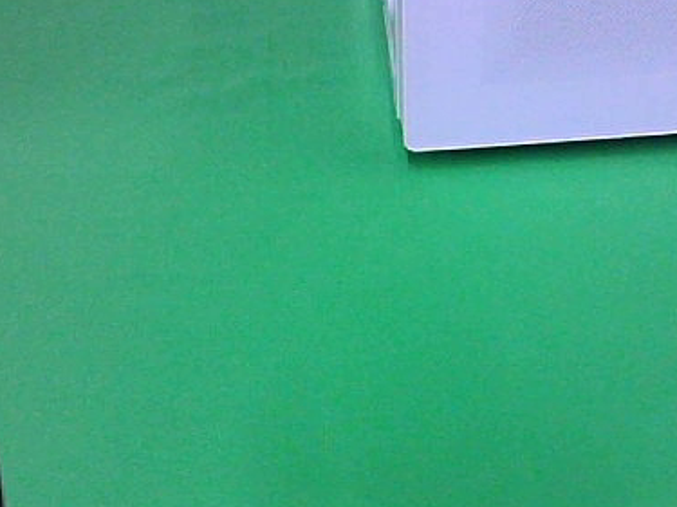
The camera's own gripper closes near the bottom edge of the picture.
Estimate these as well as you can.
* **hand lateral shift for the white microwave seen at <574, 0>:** 0.12 meters to the right
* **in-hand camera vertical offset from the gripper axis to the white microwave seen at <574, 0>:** 0.03 meters up
